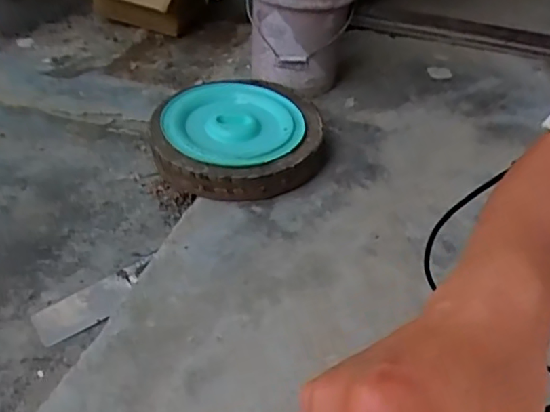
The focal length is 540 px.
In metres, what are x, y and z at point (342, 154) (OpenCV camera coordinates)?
(0.175, -0.134, 1.389)

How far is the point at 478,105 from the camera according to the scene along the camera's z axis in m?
1.69

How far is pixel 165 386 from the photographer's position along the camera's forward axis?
0.87 meters

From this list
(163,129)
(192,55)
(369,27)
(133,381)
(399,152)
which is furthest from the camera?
(369,27)

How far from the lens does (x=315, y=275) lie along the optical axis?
108.3 centimetres

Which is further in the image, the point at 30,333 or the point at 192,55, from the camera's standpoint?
the point at 192,55

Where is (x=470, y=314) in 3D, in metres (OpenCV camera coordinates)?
(0.078, 0.043, 0.213)

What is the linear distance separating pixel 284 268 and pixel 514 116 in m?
0.96

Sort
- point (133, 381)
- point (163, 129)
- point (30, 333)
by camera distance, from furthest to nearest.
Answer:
point (163, 129), point (30, 333), point (133, 381)

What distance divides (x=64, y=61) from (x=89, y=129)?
0.40 metres

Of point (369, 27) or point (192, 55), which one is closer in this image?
point (192, 55)

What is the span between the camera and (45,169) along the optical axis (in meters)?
1.47

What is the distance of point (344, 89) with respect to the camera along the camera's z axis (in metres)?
1.68

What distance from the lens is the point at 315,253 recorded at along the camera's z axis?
113.0cm

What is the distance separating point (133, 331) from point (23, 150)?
0.83m

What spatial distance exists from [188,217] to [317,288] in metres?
0.32

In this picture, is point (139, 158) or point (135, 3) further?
point (135, 3)

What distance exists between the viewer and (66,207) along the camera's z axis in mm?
1332

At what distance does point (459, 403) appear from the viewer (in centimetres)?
17.0

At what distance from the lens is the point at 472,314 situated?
0.697 feet

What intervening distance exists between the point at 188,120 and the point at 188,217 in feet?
0.91

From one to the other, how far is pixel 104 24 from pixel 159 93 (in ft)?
1.83

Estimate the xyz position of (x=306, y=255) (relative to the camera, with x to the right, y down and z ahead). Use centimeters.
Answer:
(6.7, 10.3, 112.4)
